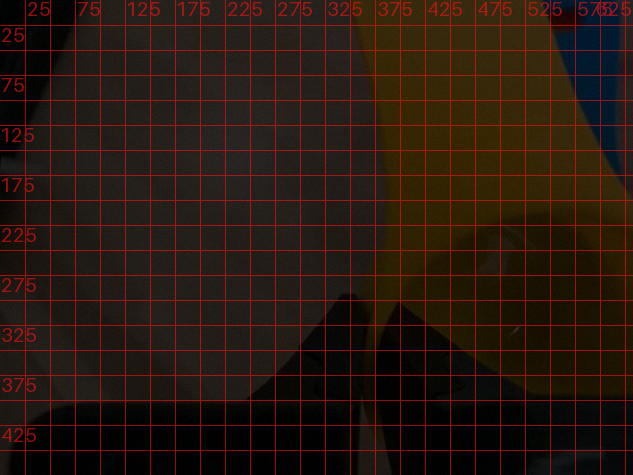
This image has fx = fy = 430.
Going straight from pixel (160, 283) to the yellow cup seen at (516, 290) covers 19.6cm.
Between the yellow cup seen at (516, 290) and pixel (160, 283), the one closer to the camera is the yellow cup seen at (516, 290).
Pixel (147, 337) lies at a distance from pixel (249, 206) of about 10.3cm.
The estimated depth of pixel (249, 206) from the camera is 22.6cm.
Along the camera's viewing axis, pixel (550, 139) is 9.9cm out.
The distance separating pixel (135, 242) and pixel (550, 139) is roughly 23.4cm.
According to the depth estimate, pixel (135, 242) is 26.2cm from the camera.
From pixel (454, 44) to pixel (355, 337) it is 7.6cm.
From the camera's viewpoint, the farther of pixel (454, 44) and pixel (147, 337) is pixel (147, 337).
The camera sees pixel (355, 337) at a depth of 7.9cm.
